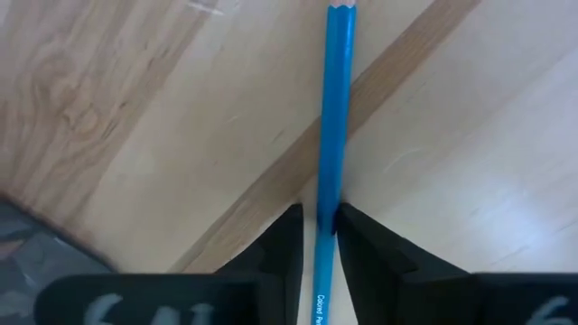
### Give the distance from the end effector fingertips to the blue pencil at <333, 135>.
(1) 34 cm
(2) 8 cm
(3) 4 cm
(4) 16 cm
(3) 4 cm

